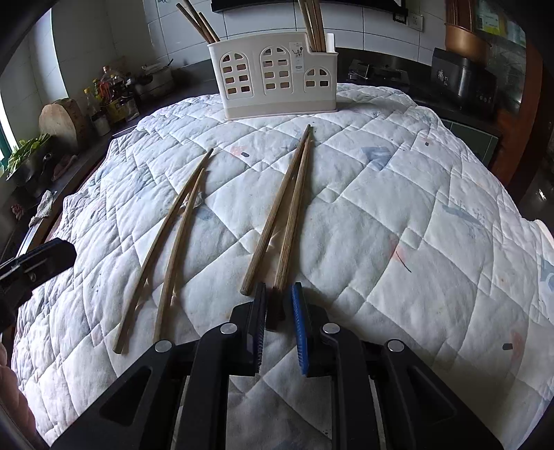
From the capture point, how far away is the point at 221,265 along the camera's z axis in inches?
5.71

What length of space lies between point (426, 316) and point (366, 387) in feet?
0.30

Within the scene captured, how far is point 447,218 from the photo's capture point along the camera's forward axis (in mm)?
149

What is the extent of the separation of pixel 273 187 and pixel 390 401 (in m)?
0.18

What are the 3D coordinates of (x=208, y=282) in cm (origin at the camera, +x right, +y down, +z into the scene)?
(-4.6, 3.2, 13.7)

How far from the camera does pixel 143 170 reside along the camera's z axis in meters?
0.25

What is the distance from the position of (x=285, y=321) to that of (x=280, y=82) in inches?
12.56

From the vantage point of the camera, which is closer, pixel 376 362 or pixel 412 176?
pixel 376 362

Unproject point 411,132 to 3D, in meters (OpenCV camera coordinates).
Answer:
(0.211, -0.162, 0.255)

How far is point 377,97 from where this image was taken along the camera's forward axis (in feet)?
1.20

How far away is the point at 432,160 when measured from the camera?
0.676 ft

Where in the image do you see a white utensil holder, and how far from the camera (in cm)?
(275,77), 25.7 cm

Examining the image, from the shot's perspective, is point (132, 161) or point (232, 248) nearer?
point (232, 248)

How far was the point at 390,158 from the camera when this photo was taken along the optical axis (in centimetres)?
21.0

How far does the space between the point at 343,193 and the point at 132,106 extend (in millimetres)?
897

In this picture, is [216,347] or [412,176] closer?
[216,347]

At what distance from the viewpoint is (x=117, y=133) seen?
548 mm

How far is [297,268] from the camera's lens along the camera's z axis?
0.454 ft
